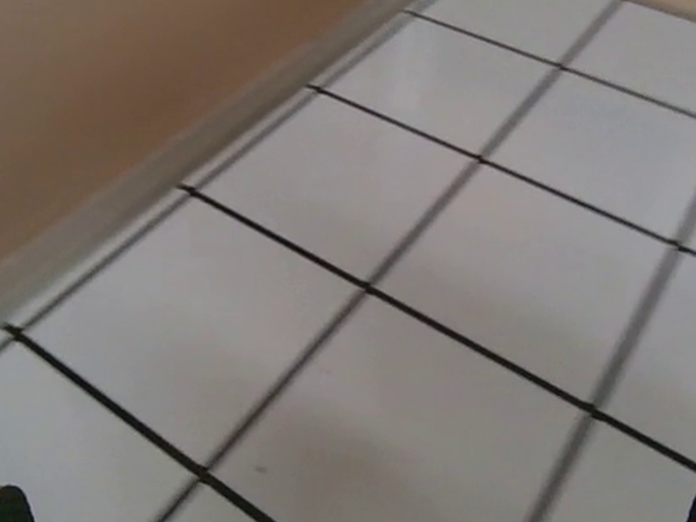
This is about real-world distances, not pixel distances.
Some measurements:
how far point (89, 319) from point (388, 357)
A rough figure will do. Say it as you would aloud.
Twelve centimetres
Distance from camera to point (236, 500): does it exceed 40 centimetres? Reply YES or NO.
NO
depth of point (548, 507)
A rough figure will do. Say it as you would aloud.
Twenty-two centimetres
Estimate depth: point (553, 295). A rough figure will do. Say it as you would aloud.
Twenty-eight centimetres
